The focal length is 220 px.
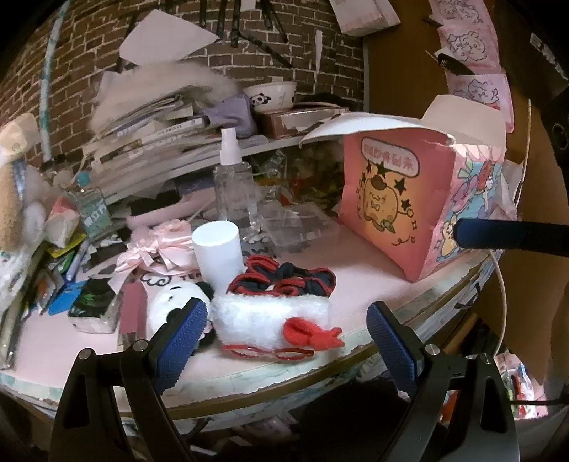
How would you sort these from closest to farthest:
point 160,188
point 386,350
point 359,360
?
point 386,350
point 359,360
point 160,188

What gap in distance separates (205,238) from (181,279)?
65mm

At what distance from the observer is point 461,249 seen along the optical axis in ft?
0.594

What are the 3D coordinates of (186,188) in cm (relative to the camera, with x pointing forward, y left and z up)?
(34.3, 16.8, 9.3)

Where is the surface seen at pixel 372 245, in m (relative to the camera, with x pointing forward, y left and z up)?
(0.242, -0.104, -0.003)

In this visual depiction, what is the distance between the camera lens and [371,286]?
0.612 feet

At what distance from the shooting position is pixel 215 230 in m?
0.174

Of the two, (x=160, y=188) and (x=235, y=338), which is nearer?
(x=235, y=338)

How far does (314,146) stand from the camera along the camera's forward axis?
445mm

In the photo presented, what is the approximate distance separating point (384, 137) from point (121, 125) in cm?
41.6

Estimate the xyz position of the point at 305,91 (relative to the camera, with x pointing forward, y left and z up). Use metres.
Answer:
(0.629, -0.075, 0.528)

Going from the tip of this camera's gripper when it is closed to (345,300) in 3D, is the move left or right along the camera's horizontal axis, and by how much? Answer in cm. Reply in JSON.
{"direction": "right", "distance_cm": 5.2}

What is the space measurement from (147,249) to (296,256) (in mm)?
160

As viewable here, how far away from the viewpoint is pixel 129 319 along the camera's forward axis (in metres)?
0.130

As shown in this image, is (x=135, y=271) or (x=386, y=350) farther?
(x=135, y=271)

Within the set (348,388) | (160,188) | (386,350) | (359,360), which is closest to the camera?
(386,350)

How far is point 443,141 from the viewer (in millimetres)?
116

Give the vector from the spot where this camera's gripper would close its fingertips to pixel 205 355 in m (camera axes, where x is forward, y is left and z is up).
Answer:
(0.001, 0.055, -0.045)

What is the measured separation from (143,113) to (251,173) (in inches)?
10.93

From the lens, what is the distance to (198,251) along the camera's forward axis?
16.2 centimetres

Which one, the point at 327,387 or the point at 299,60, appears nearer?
the point at 327,387

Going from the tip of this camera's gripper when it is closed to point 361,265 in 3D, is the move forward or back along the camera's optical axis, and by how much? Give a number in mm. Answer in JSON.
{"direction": "forward", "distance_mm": 83}

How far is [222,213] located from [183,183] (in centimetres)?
17.2

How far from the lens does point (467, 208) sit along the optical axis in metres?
0.153

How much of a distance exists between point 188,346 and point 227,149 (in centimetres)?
19.0

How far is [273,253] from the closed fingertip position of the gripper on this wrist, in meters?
0.108

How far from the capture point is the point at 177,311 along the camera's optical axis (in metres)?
0.129
